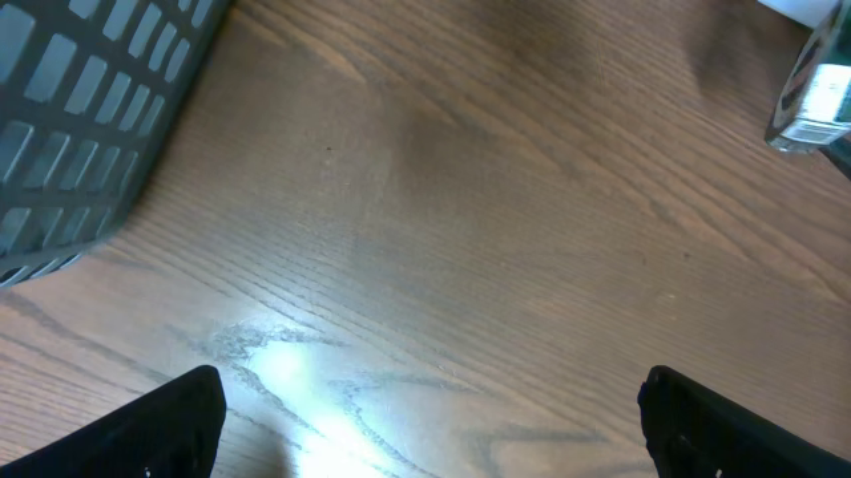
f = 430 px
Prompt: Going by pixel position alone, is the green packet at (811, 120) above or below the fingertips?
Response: above

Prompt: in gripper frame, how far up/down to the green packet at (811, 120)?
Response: up by 35 mm

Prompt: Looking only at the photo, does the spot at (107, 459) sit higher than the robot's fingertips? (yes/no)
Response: no

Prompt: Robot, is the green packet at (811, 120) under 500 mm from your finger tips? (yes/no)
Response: yes

